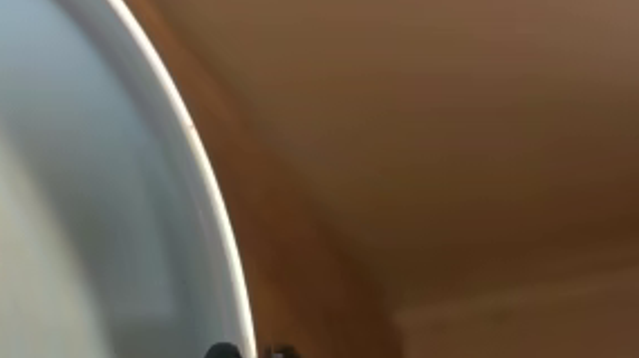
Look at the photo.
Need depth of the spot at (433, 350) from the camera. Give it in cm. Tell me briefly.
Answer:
The distance from the camera to the spot at (433, 350) is 90.7 cm.
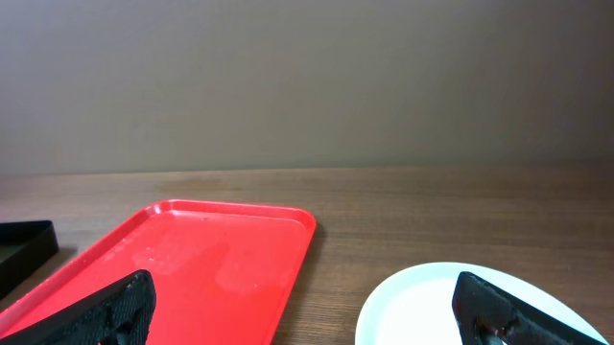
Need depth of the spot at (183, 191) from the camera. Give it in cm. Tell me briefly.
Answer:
The distance from the camera to the spot at (183, 191) is 59.4 cm.
